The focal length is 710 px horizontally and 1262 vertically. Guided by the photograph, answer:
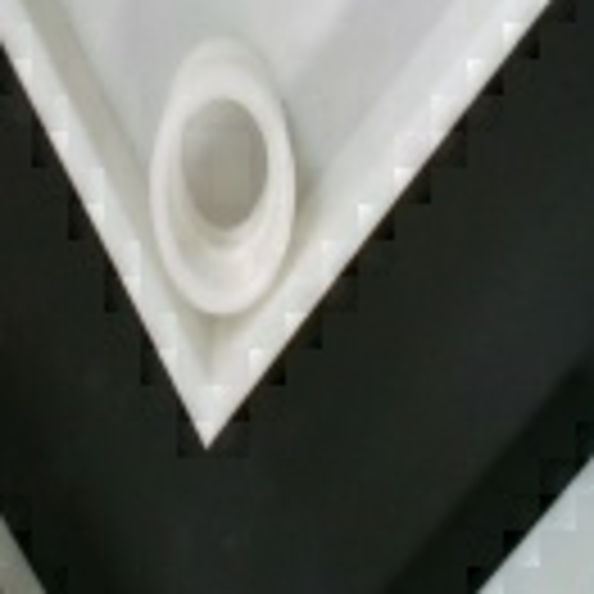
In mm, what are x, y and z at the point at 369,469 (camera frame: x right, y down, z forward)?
(20, 27, 203)

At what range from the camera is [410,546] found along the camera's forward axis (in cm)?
20.9

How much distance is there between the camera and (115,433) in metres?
0.194

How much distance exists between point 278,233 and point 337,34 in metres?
0.034

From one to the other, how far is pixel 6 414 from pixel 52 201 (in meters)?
0.036

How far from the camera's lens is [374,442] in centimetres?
20.2

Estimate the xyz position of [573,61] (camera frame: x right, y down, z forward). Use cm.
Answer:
(7.1, -3.4, 18.9)

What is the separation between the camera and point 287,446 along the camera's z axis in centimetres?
20.0

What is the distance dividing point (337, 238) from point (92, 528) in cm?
8.5

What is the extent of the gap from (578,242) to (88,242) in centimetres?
13.0

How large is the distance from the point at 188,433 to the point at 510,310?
0.090 m

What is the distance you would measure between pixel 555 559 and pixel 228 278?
0.334 ft

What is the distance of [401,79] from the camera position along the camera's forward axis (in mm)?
183

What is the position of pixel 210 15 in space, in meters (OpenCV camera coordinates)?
(-0.021, -0.039, 0.177)

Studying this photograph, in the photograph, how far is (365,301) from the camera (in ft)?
0.637

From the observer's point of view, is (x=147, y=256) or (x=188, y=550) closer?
(x=147, y=256)

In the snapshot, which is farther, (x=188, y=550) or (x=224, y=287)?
(x=188, y=550)

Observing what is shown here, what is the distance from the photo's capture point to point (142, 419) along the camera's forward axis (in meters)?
0.194

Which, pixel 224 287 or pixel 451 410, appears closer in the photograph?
pixel 224 287

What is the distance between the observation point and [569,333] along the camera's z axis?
0.202 metres

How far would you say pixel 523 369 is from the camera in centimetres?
20.2
